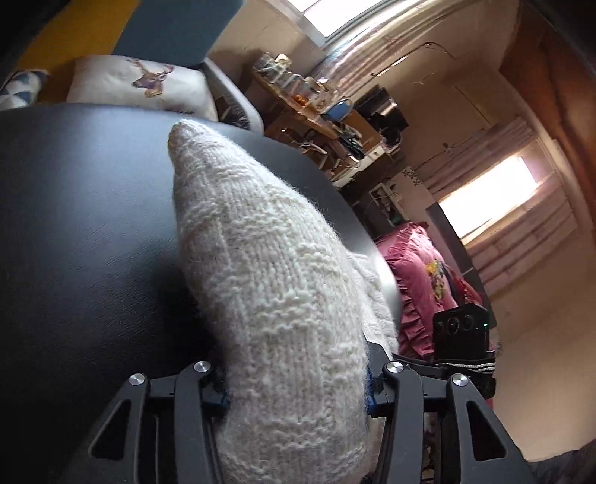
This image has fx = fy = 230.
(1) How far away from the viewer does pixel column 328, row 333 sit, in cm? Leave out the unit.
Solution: 7.5
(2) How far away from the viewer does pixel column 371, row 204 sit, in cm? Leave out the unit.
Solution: 247.5
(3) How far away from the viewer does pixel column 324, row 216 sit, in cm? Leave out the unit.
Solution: 47.7
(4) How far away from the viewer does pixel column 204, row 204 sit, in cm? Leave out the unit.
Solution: 9.0
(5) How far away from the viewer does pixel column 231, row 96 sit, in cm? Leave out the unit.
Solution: 55.7
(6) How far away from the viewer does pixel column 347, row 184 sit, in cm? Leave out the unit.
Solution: 247.7
